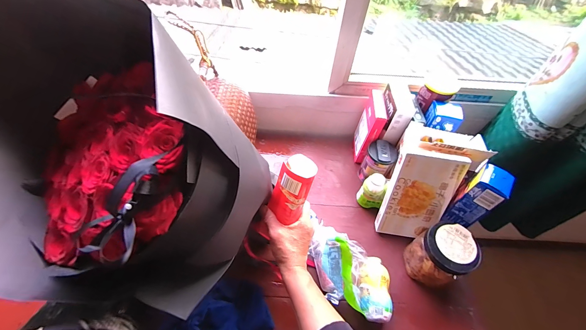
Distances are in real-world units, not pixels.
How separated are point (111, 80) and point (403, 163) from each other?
45.6 centimetres

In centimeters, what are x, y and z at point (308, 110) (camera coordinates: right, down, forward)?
(3.9, -13.6, 67.5)

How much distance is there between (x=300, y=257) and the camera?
430mm

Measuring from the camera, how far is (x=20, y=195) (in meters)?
0.286

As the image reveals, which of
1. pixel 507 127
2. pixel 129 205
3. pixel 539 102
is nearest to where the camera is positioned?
pixel 129 205

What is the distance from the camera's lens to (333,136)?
727 mm

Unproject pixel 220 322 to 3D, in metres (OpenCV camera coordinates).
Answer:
(-0.120, 0.261, 0.444)

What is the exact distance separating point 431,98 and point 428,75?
0.188 ft

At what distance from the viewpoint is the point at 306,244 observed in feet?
1.434

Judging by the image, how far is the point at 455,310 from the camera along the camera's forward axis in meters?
0.505

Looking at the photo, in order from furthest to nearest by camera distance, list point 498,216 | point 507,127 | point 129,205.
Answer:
1. point 498,216
2. point 507,127
3. point 129,205

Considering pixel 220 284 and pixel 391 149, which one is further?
pixel 391 149

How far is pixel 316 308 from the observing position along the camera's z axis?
0.371 meters

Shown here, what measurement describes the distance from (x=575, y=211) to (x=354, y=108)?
59.2cm

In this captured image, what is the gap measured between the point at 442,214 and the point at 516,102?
30.5 cm

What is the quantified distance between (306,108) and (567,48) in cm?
50.6

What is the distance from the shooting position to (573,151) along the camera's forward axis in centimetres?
54.3

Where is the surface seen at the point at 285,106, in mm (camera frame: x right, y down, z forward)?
(-18, -148, 677)

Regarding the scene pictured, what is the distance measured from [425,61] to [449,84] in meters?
0.086

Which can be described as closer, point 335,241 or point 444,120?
point 335,241

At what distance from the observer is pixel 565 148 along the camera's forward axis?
554mm

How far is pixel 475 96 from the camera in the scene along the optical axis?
0.659 m
